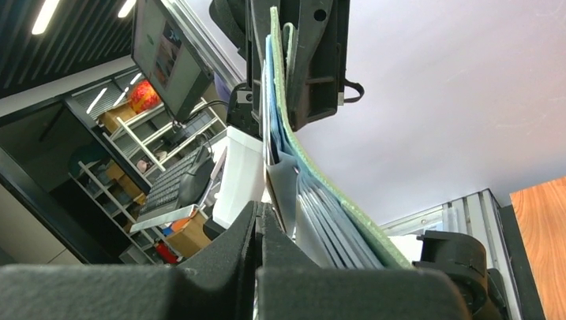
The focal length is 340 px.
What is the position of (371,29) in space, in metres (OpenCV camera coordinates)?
(0.152, -0.226, 0.594)

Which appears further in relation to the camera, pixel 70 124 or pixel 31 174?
pixel 70 124

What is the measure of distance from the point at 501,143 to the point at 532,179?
9.0cm

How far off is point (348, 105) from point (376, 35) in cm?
13.8

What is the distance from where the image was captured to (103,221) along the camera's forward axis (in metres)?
4.154

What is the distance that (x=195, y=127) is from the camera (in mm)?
4784

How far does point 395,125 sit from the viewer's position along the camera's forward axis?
0.661 m

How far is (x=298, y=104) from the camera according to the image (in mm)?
181

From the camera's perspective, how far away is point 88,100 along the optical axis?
4.229 metres

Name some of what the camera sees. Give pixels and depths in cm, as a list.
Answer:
- grey credit card [283, 196]: 13.4 cm

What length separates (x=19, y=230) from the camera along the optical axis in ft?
11.376

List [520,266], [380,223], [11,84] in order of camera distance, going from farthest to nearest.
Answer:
[11,84]
[380,223]
[520,266]

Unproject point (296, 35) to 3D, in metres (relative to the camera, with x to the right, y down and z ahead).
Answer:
(0.008, -0.073, 0.202)

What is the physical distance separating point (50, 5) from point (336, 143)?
3365 millimetres

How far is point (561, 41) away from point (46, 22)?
3.793 metres

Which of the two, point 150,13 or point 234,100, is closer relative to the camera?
point 234,100

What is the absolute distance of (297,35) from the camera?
202 mm

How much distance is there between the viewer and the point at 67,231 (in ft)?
11.870
